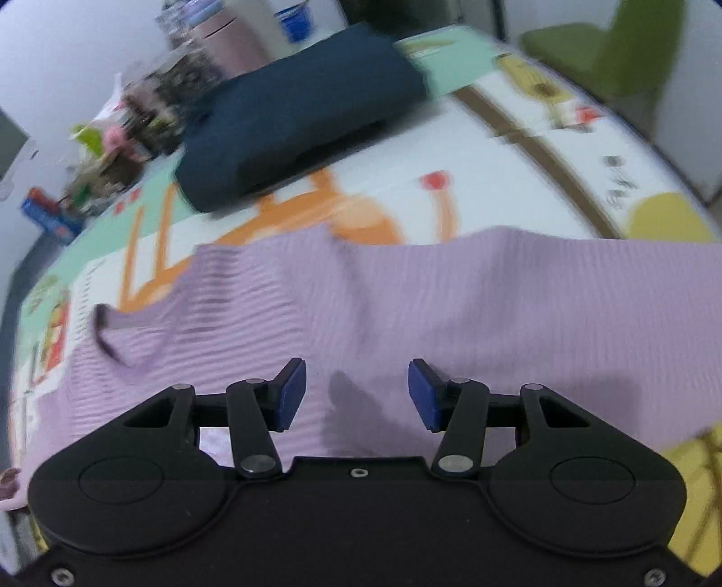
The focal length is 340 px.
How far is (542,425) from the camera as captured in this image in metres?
0.065

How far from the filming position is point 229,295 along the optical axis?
0.864 ft

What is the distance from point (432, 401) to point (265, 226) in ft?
0.850

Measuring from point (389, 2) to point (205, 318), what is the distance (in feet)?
10.246

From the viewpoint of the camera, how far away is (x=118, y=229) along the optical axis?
0.445 metres

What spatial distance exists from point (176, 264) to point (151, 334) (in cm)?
9.6

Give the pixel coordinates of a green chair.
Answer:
(632,49)

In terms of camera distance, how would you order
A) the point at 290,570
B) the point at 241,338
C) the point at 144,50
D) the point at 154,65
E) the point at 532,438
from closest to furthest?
the point at 290,570 → the point at 532,438 → the point at 241,338 → the point at 154,65 → the point at 144,50

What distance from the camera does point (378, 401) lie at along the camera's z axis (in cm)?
17.9

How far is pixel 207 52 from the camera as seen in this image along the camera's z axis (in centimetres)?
46.1

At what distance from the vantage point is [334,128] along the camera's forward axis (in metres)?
0.287

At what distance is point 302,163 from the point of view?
1.039 feet

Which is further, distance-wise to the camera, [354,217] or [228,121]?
[228,121]

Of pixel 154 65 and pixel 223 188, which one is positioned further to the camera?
pixel 154 65

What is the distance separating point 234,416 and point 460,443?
0.052 meters

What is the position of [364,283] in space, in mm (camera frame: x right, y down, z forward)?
(3, -6, 220)

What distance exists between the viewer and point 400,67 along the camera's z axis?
267 mm

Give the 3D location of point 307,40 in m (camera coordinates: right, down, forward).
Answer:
(-0.105, -0.508, 0.536)
